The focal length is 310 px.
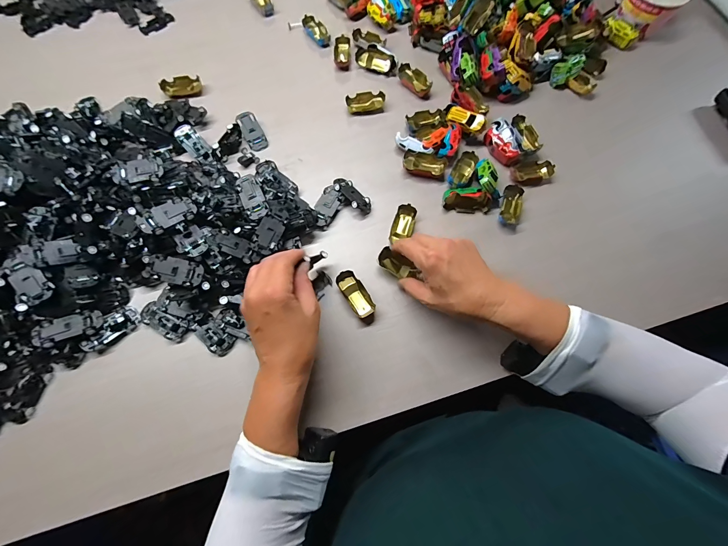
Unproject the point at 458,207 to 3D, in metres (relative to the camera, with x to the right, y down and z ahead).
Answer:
(0.140, -0.097, 0.457)

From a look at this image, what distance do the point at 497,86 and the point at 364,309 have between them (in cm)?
43.3

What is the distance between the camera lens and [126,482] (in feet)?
1.482

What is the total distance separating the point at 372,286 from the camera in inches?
16.25

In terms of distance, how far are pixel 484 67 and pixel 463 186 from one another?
22.0cm

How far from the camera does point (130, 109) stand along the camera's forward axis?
1.581 ft

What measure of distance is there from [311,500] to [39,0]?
3.158 ft

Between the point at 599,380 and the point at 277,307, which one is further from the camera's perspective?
the point at 599,380

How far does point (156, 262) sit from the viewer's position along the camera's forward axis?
1.189 feet

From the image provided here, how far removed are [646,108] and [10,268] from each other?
3.152 feet

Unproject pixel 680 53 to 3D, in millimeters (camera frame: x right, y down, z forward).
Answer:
(580, -402, 565)

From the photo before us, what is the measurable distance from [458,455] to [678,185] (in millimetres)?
646

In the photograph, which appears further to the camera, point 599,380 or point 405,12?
point 405,12

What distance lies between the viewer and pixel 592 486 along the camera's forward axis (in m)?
0.191

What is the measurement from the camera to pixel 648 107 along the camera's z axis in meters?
0.534

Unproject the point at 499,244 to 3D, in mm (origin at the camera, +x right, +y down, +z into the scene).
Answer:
(196, -42, 444)

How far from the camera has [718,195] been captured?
0.521 m

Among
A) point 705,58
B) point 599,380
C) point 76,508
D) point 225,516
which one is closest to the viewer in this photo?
point 225,516

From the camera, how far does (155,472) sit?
475mm

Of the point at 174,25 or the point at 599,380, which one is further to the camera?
the point at 174,25

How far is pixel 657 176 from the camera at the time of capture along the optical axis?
0.557m

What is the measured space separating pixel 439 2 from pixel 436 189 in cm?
36.4

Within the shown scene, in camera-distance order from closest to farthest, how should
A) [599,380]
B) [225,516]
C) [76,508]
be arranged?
[225,516] → [599,380] → [76,508]
